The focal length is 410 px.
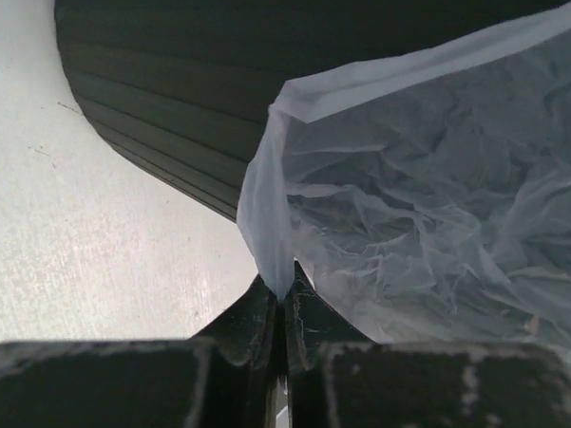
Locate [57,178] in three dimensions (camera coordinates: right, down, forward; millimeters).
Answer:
(-130, -20, 232)

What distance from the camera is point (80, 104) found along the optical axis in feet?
0.732

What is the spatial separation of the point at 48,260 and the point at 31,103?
9.1cm

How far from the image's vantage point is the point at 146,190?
282mm

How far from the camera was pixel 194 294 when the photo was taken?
13.83 inches

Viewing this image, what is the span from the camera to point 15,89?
204 mm

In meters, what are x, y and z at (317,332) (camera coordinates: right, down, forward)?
(0.006, 0.024, 0.081)

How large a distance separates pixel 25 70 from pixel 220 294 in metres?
0.241

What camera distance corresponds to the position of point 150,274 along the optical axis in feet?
1.007

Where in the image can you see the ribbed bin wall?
(167,95)

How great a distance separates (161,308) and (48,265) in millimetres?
104

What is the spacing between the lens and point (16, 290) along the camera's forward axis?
0.766ft

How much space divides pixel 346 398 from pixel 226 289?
36.4 centimetres

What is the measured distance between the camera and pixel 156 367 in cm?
3.2

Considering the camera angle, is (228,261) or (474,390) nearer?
(474,390)

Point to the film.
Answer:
(470, 189)

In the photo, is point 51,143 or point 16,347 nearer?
point 16,347

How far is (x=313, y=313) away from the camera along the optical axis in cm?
9.2

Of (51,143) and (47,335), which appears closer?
(51,143)
